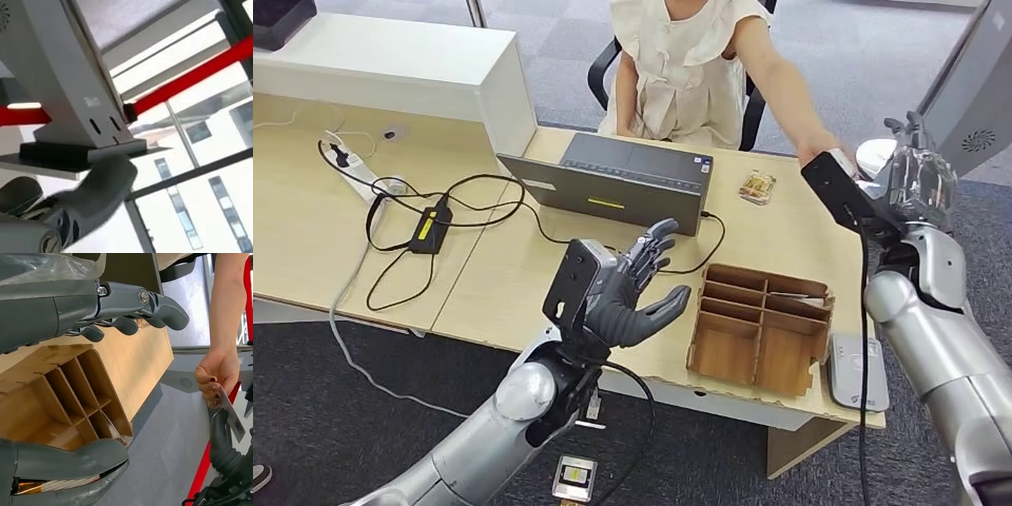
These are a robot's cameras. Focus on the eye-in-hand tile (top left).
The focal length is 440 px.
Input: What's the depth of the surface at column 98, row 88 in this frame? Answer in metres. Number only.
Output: 1.35
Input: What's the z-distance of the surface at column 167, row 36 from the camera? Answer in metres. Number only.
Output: 3.67
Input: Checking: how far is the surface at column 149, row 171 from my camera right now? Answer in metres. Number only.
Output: 4.09
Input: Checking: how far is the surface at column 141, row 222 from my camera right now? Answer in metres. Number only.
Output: 4.05
